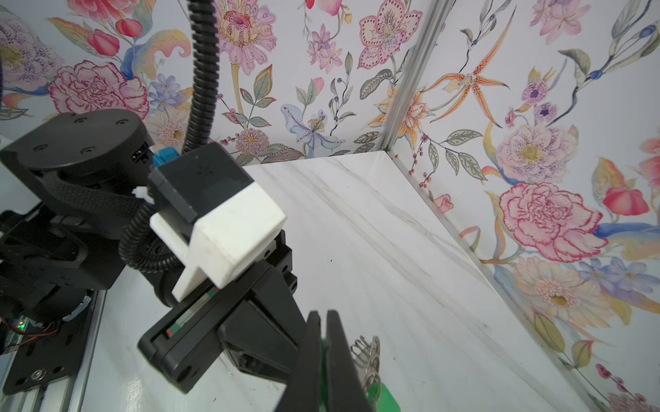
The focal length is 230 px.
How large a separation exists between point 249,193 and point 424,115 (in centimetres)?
68.7

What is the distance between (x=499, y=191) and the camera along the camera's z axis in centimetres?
50.0

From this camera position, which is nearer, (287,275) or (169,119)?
(287,275)

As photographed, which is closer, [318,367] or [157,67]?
[318,367]

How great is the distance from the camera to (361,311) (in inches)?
16.49

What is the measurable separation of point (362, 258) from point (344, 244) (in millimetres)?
48

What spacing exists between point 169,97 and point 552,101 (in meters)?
0.744

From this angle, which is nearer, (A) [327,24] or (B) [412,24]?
(A) [327,24]

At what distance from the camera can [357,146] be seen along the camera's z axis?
79.7 centimetres

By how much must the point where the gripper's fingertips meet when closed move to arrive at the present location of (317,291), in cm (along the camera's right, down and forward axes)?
(-0.6, 11.9, 33.5)

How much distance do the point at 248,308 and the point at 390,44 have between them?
658 mm

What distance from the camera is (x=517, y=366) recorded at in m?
0.401

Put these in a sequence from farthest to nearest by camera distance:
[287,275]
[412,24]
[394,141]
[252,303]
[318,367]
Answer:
1. [394,141]
2. [412,24]
3. [287,275]
4. [252,303]
5. [318,367]

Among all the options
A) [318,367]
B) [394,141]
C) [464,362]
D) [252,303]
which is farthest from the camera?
[394,141]

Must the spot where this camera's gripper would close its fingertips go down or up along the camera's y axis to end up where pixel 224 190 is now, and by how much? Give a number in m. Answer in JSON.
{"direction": "up", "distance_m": 0.052}

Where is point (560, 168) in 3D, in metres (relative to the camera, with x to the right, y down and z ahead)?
(0.417, -0.043, 0.401)

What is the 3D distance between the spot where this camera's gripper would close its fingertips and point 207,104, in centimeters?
10.2

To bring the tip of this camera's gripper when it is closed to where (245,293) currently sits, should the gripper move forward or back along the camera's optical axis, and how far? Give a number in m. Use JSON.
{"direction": "forward", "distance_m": 0.043}

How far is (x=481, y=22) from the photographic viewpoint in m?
0.488

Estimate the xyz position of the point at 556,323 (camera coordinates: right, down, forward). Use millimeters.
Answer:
(444, 228, 436)

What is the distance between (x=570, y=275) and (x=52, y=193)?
66.0 centimetres

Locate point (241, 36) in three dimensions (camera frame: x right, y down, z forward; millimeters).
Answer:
(-166, -307, 478)

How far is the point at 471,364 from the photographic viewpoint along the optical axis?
0.391 metres

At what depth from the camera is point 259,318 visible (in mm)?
132

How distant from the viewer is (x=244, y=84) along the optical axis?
54.3cm

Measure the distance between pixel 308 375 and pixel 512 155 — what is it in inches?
22.60

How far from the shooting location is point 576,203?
1.273 feet
